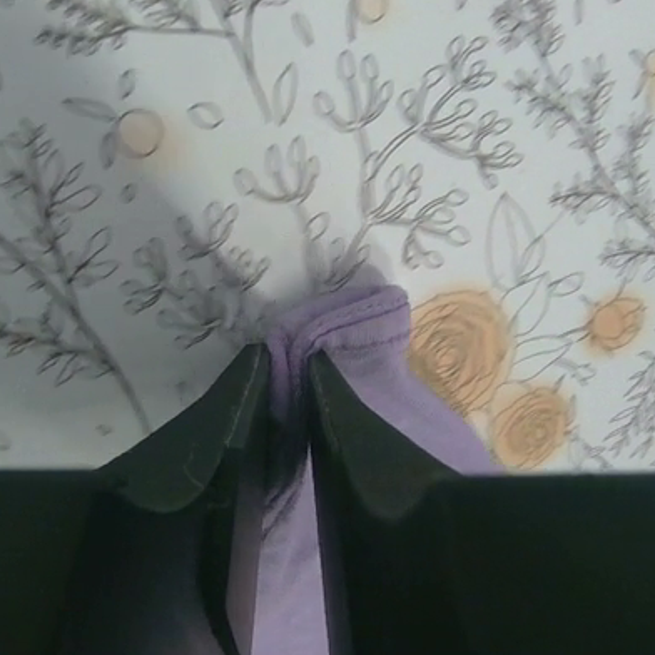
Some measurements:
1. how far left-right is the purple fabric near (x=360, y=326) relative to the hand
0.018 meters right.
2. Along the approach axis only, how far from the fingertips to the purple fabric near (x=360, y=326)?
0.007 meters.
